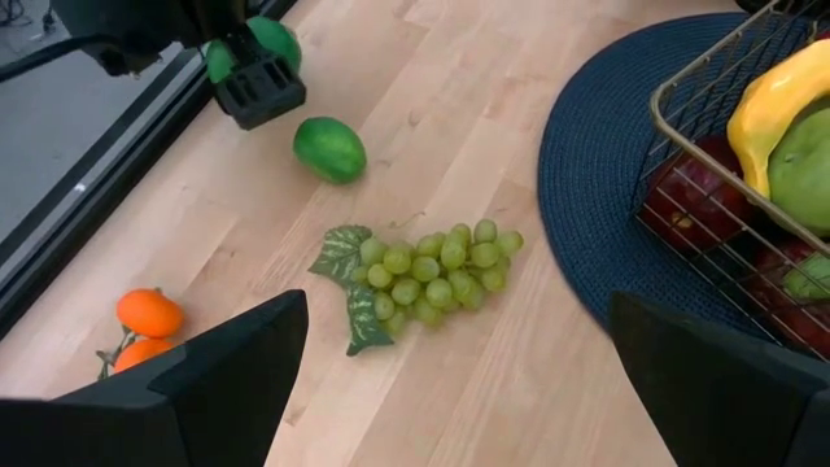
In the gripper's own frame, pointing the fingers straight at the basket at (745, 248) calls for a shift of 205 mm right and 45 mm down.
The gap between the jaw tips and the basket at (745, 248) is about 264 mm.
